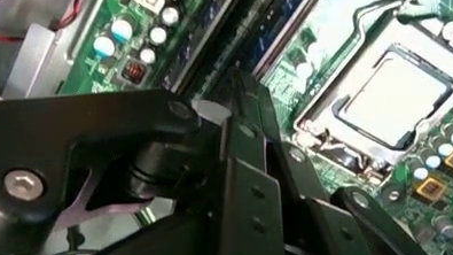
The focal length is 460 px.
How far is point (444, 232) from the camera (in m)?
0.219
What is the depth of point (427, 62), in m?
0.177
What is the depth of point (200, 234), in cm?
8.5
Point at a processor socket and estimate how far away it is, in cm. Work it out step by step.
Location: (405, 79)
Edges: (332, 161), (440, 35)
Size in the image = sqrt((440 - 332)^2 + (161 - 35)^2) = 166 px
True size ≈ 6.7 cm
Distance = focal length * true size / size in the image = 460 * 6.7 / 166 = 18.6 cm
